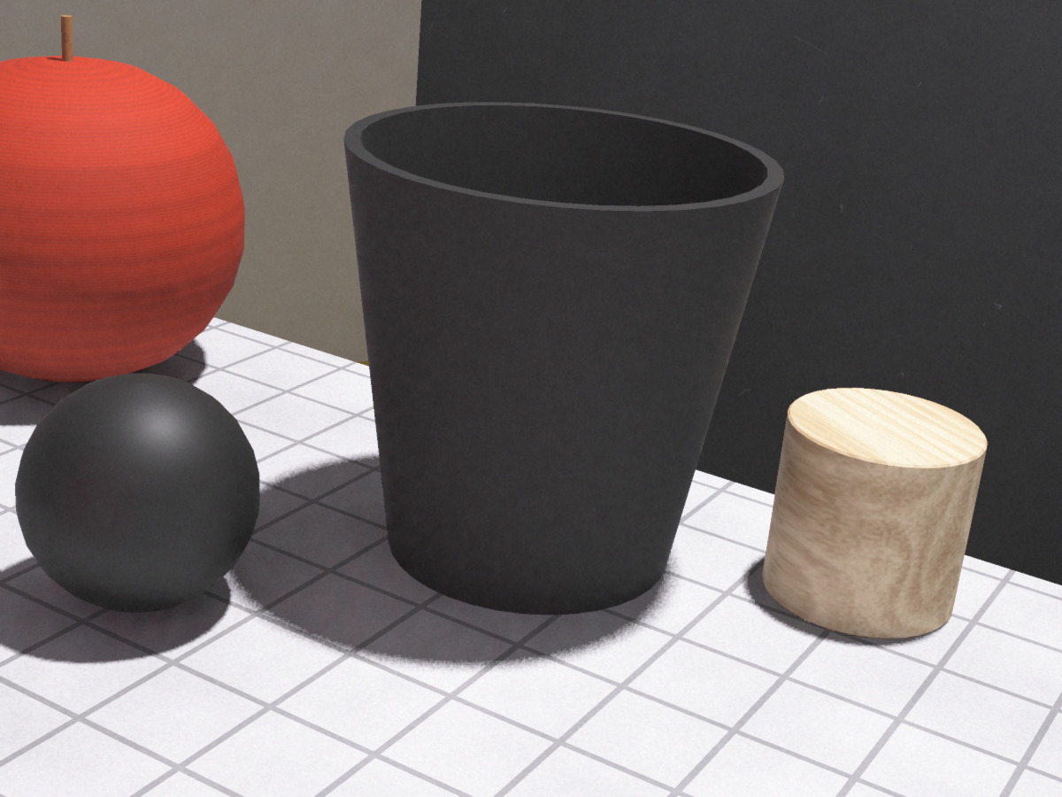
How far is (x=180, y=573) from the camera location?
10.74 inches

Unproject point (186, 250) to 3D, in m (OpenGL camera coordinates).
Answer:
(-0.078, 0.033, -0.359)

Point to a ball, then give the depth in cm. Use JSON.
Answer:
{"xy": [137, 492], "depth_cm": 26.5}

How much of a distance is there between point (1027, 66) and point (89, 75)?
1.186 ft

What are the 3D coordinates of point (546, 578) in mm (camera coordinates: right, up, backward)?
(3, -34, -296)

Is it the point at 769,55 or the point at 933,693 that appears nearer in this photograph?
the point at 933,693

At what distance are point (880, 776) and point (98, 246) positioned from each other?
7.78 inches

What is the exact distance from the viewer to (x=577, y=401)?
0.908 feet

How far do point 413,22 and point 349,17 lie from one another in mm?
121

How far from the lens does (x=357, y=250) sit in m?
0.294

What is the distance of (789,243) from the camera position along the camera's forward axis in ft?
2.135

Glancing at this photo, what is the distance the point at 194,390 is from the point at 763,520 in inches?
5.15

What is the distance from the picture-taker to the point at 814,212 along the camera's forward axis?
0.641 meters

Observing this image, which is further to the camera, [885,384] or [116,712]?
[885,384]

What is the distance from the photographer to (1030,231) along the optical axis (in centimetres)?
59.8

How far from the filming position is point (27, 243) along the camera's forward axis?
0.342 m

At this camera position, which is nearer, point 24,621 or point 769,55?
point 24,621

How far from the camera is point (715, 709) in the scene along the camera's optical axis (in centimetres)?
27.5
